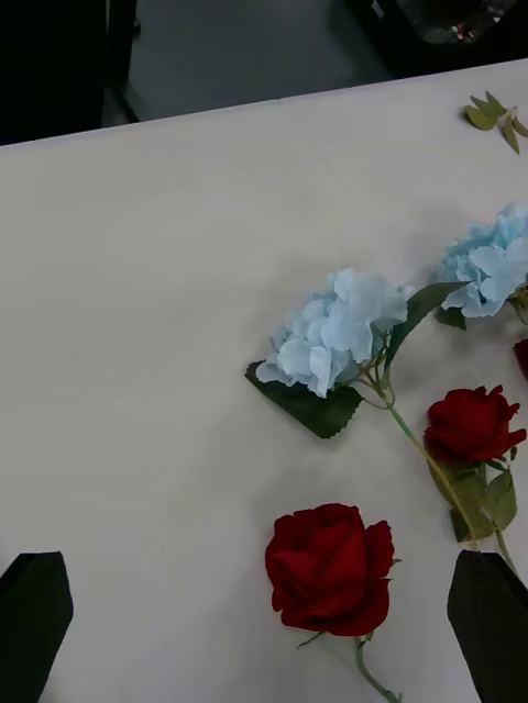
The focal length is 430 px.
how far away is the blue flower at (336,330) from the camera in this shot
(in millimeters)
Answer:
Somewhere near 304mm.
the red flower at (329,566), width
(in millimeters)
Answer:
roughly 83mm
